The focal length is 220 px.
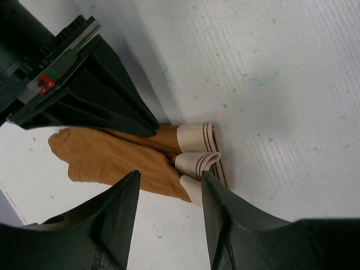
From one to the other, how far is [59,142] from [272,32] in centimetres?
27.7

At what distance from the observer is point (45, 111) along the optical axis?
0.580 ft

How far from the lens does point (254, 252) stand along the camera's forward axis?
5.2 cm

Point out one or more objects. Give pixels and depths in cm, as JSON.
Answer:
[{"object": "orange cloth", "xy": [106, 158], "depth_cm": 26.2}]

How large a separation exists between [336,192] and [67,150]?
0.303 metres

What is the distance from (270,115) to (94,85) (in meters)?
0.143

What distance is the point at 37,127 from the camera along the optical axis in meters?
0.191

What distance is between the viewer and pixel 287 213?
21.1 cm

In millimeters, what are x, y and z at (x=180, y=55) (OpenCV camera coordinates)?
(-3, -76, 204)

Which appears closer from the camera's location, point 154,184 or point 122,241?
point 122,241

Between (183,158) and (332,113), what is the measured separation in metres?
0.126

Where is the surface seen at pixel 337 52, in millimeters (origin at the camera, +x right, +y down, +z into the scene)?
(111, -60, 156)

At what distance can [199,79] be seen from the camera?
20.4 cm

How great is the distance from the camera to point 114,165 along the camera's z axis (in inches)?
10.22

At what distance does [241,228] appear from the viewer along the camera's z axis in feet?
0.190

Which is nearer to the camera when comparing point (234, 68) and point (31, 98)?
point (31, 98)

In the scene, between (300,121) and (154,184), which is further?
(154,184)

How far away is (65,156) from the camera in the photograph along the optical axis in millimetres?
292
